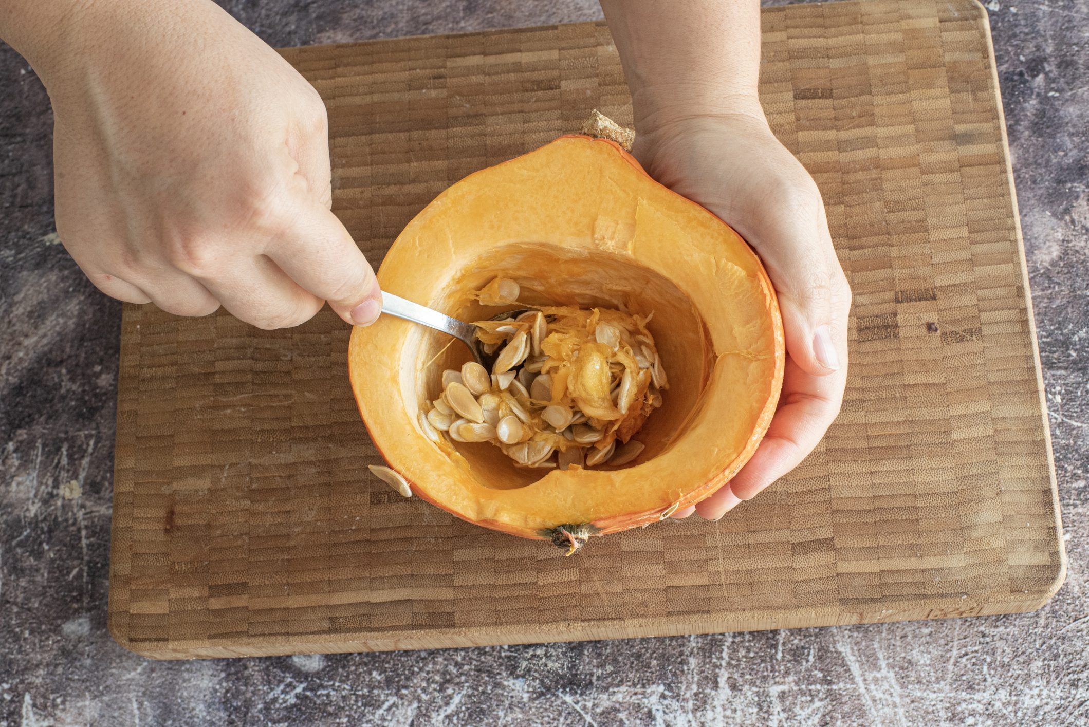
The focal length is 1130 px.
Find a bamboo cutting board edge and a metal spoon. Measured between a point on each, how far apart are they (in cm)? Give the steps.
Bamboo cutting board edge: pixel (566, 633), depth ≈ 53.2 cm
Metal spoon: pixel (445, 323), depth ≈ 45.3 cm
Gap across the image ≈ 15.1 cm
Depth gap = 53.2 - 45.3 = 7.9 cm
Total distance = √(gap across the image² + depth gap²) = √(15.1² + 7.9²) = 17.0 cm
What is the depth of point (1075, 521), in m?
0.564
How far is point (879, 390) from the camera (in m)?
0.538
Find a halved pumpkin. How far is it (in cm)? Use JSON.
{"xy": [580, 263], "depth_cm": 46.0}
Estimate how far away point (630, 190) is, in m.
0.424
